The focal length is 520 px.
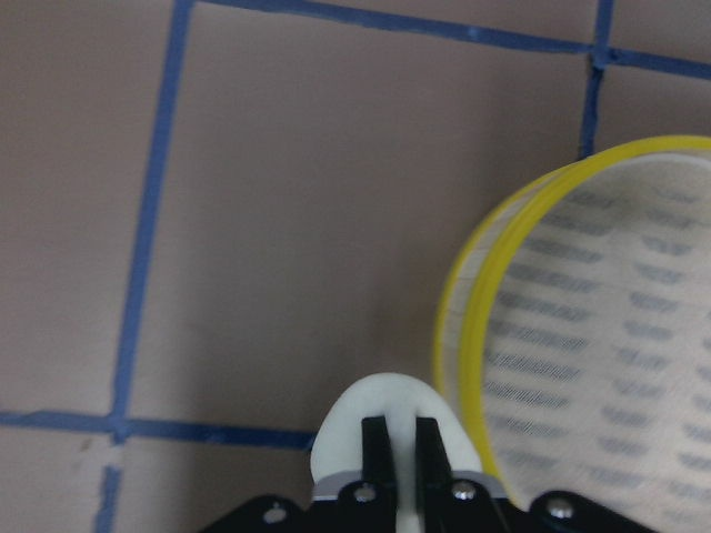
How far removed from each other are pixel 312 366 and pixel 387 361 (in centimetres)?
4.3

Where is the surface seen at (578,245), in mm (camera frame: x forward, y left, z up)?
(280, -120, 12)

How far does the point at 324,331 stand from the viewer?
0.293 meters

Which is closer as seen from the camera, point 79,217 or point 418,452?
point 418,452

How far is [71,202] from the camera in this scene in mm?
283

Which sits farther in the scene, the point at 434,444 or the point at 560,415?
the point at 560,415

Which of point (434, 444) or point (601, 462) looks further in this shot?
point (601, 462)

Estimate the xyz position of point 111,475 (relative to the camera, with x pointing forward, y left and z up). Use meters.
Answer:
(0.281, 0.135, -0.113)

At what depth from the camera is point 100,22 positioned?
285 millimetres

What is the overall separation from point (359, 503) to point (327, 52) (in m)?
0.255

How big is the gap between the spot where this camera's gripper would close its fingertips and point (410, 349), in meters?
0.138

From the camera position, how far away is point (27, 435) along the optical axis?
0.910 feet

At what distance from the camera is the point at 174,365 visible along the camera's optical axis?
28.6 cm

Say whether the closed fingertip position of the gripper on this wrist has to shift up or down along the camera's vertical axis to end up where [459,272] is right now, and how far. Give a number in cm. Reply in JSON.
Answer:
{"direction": "up", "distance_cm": 5.5}

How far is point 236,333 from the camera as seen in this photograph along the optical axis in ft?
0.948

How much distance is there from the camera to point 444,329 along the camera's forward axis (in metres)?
0.281

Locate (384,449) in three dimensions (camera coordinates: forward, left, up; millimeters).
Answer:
(139, -7, -49)

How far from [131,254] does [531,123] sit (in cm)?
24.2

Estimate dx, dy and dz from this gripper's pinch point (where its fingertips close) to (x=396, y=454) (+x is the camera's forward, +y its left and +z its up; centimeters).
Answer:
(-1.2, 0.2, 0.4)

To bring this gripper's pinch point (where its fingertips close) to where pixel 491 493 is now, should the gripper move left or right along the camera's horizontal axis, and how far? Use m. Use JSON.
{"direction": "right", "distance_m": 0.018}

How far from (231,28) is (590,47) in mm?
212

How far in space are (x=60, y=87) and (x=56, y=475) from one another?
0.212m

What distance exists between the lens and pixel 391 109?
0.298 meters

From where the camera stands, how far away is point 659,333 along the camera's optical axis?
0.283 metres

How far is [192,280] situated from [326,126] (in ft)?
0.378
